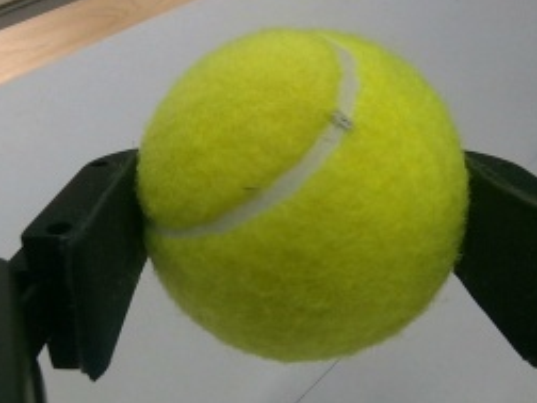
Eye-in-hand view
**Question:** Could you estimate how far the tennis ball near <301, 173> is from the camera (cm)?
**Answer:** 7.7

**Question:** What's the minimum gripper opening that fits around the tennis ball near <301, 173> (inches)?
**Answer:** 2.6

